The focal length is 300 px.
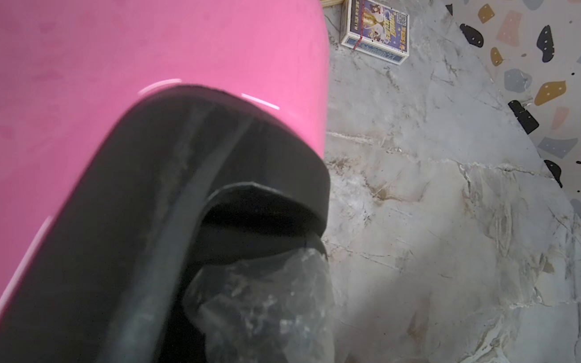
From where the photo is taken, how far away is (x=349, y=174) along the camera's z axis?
1.126 feet

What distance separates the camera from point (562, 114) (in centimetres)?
46.1

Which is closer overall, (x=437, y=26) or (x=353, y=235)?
(x=353, y=235)

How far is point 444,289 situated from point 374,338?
10.6 centimetres

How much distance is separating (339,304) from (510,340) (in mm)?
229

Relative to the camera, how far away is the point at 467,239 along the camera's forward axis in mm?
372

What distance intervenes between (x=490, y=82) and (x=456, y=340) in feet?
1.13

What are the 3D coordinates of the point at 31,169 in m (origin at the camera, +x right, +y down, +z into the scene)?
(-0.044, -0.002, 0.049)

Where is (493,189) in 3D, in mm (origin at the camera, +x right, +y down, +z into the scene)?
(268, 12, 408)

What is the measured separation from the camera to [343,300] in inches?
11.77

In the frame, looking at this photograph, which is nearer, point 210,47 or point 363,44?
point 210,47

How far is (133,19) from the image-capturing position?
6.4cm

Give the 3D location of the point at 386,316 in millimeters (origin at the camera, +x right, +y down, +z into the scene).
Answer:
(102, 136, 309)

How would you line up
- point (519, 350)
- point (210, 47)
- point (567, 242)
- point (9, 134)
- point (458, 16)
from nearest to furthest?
point (9, 134) < point (210, 47) < point (519, 350) < point (567, 242) < point (458, 16)

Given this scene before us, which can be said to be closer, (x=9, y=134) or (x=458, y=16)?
(x=9, y=134)

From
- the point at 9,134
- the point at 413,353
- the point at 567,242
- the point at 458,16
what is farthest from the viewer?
the point at 458,16

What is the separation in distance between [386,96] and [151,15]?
0.36m

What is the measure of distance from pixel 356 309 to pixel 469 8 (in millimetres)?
464

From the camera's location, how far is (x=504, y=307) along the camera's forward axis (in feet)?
1.19

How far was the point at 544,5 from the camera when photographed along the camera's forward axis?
43.3 cm

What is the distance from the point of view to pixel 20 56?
0.180ft

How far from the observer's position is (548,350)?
366 millimetres

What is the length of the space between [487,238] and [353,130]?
0.21m
